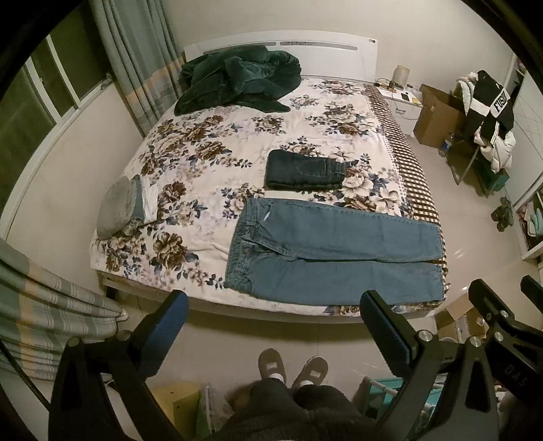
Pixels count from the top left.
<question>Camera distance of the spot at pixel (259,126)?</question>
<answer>116 centimeters.</answer>
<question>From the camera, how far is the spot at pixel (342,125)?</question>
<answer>112 centimeters.</answer>
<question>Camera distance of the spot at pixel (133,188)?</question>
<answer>92 centimeters.</answer>
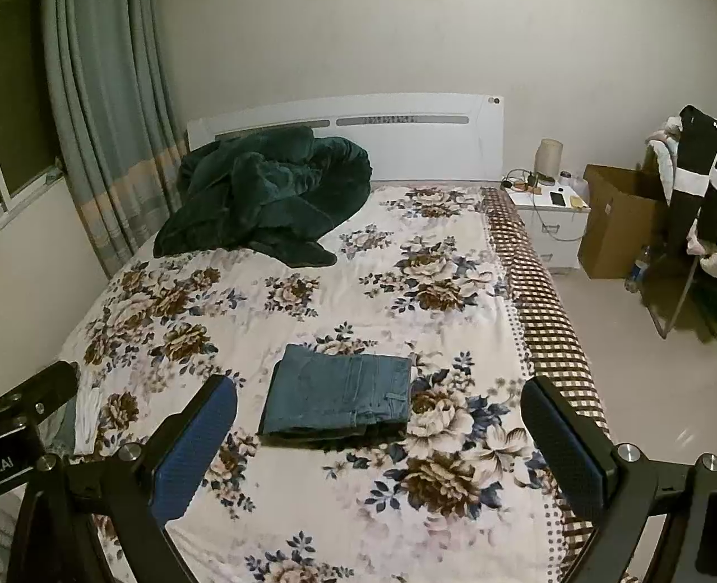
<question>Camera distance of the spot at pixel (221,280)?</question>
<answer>124 centimeters.</answer>
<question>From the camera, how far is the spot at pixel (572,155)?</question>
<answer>170 centimeters.</answer>
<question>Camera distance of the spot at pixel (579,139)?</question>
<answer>163 centimeters.</answer>
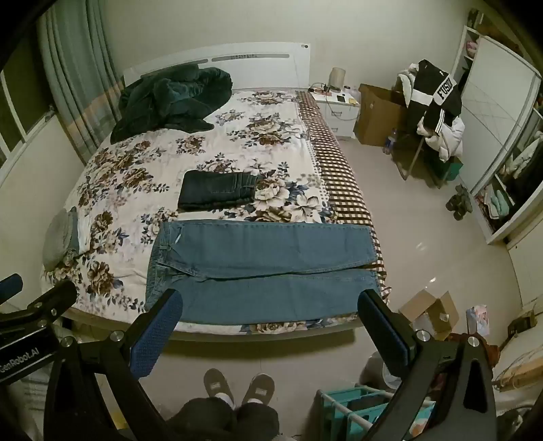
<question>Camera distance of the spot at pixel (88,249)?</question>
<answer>76 centimeters.</answer>
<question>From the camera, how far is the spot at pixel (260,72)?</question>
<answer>160 centimeters.</answer>
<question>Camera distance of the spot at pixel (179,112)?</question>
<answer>122 centimeters.</answer>
